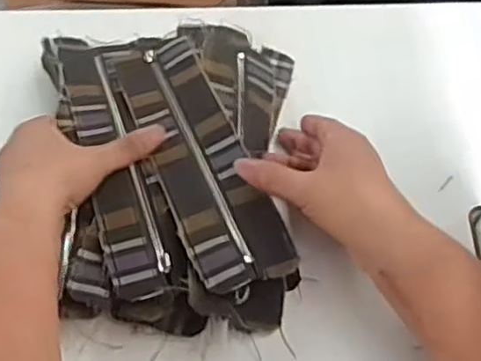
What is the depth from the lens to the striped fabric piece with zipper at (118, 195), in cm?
48.8
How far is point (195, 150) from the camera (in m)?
0.479
